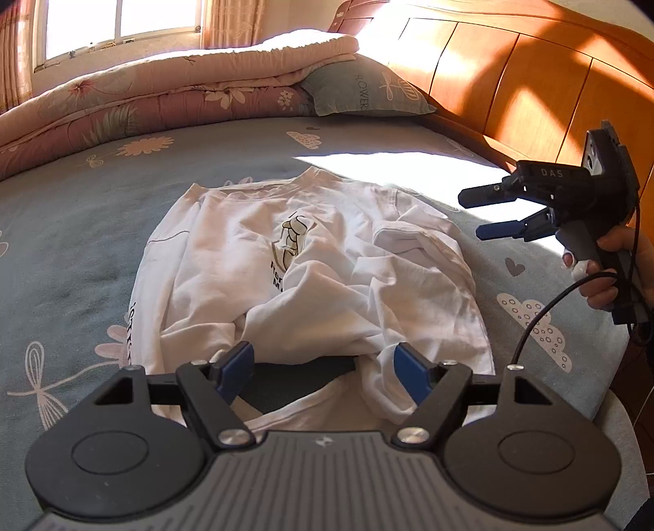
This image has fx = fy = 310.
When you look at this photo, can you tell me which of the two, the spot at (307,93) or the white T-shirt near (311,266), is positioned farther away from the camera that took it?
the spot at (307,93)

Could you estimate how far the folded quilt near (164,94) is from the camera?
659 mm

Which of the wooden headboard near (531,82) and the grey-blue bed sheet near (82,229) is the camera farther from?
the wooden headboard

